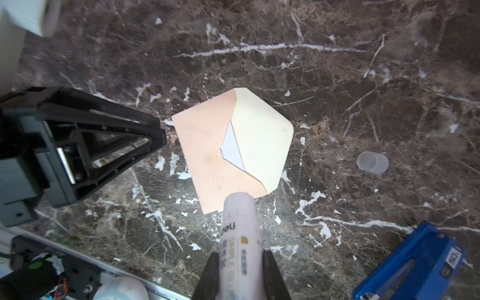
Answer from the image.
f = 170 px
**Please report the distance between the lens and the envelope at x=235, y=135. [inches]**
Roughly 10.2 in.

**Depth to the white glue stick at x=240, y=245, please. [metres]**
It's roughly 0.086 m from the lens.

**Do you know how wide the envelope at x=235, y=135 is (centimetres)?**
The envelope at x=235, y=135: about 17.4 cm.

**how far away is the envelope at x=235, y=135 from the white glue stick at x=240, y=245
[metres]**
It comes to 0.185 m.

